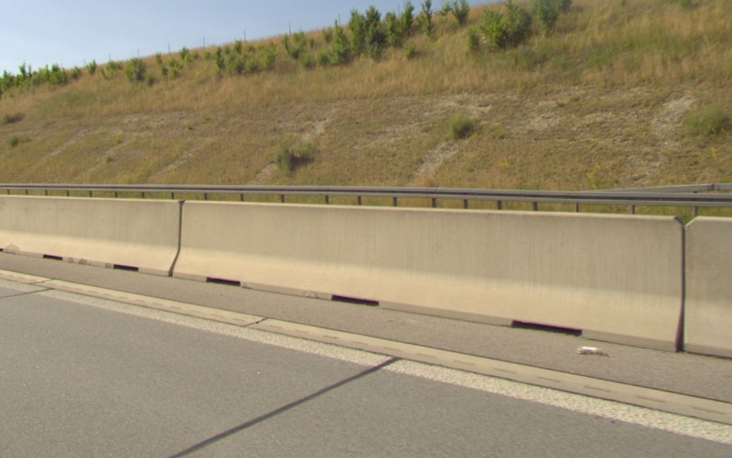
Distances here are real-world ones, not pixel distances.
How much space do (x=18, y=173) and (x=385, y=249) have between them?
47.9 m

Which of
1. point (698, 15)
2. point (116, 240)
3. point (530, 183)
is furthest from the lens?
point (698, 15)

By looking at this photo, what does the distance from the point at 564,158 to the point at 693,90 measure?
5.88 m

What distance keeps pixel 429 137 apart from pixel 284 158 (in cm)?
709

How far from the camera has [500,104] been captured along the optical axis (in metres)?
31.3

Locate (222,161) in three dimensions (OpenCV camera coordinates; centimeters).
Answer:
(-800, -361, 3607)

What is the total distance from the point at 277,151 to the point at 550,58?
566 inches

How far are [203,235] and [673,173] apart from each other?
18873 millimetres

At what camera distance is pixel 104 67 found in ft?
230

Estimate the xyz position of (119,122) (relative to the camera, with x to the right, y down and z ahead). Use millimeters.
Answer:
(-19378, -8050, 49761)

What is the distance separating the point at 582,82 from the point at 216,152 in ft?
64.3

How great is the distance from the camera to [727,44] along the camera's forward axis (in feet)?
96.1

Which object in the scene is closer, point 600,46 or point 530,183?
point 530,183

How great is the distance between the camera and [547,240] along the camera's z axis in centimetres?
621

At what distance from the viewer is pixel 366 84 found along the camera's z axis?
38.7 meters

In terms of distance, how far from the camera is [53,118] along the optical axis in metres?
58.1

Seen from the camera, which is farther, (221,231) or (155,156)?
(155,156)

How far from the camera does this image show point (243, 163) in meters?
35.0

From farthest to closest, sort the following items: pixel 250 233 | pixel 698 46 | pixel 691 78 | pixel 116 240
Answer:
pixel 698 46, pixel 691 78, pixel 116 240, pixel 250 233

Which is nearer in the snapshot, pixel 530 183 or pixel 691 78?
pixel 530 183

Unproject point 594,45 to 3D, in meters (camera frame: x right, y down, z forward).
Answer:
(10.75, -8.57, 32.92)

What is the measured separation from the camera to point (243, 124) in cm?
4029

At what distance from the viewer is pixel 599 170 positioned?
24.4 m
